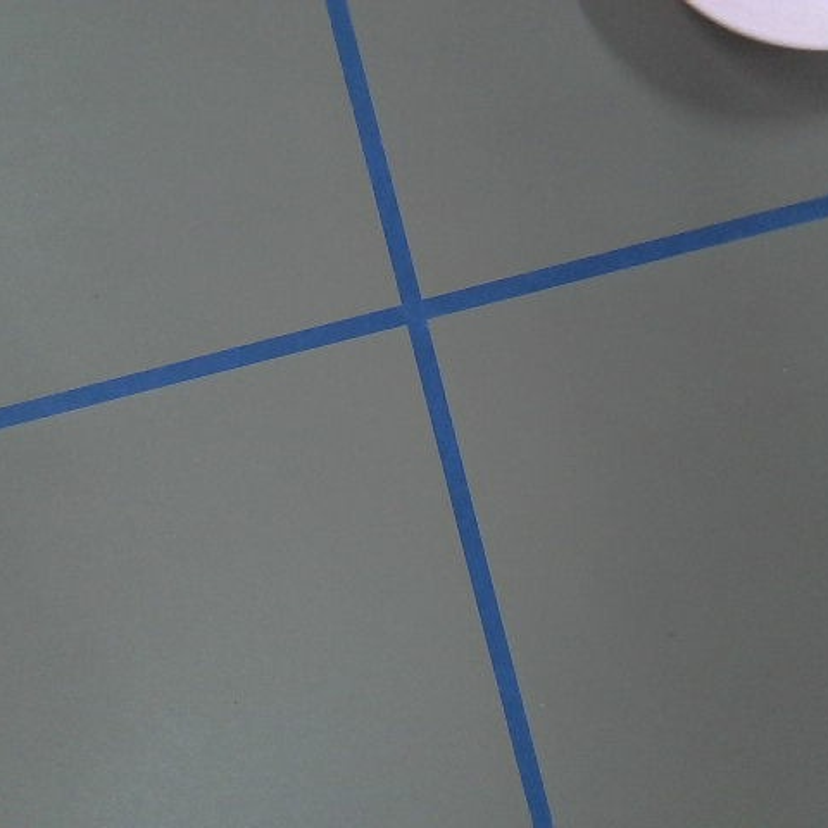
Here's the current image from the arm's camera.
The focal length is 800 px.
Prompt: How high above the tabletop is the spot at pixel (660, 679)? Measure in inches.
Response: 0.0

